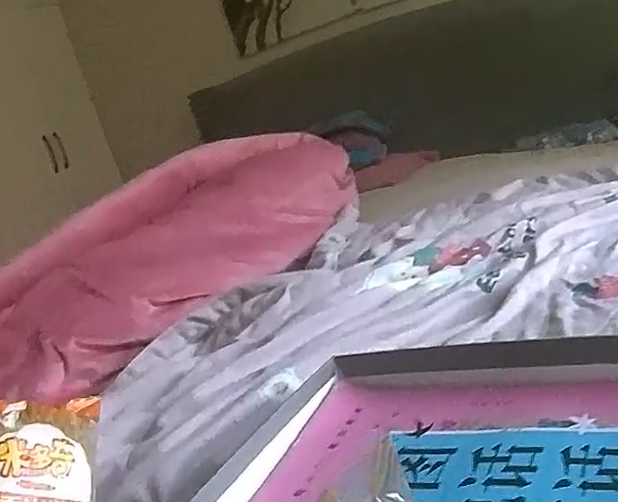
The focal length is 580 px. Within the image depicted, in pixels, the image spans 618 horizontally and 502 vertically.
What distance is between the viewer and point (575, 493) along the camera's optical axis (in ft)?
0.758

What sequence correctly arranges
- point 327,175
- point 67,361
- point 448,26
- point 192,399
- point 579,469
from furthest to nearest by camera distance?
1. point 448,26
2. point 327,175
3. point 67,361
4. point 192,399
5. point 579,469

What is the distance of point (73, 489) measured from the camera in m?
0.155

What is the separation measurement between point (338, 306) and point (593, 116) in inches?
64.93

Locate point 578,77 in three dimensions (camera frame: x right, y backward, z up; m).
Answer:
(0.897, -1.828, 0.667)

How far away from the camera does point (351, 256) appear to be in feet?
2.787

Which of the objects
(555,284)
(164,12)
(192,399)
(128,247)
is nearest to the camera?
(192,399)

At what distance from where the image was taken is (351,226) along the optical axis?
1.081 metres

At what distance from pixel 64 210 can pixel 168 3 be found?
114.9 cm

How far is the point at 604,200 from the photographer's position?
708 mm

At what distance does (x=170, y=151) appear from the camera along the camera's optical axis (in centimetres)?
288.8

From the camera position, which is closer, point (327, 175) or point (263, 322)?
point (263, 322)

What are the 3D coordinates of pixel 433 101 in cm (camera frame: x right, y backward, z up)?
(44.7, -212.7, 58.6)

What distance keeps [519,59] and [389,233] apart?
138.1 cm

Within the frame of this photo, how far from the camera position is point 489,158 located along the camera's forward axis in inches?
71.03

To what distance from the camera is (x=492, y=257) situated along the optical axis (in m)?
0.637

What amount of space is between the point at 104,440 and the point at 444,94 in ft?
6.320

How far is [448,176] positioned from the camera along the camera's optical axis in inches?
63.68

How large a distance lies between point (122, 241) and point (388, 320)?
1.742ft

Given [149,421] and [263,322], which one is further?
[263,322]

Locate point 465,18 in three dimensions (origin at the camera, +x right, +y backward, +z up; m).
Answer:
(0.546, -2.016, 0.911)

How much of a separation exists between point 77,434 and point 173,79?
284.9cm

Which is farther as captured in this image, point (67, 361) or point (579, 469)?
point (67, 361)
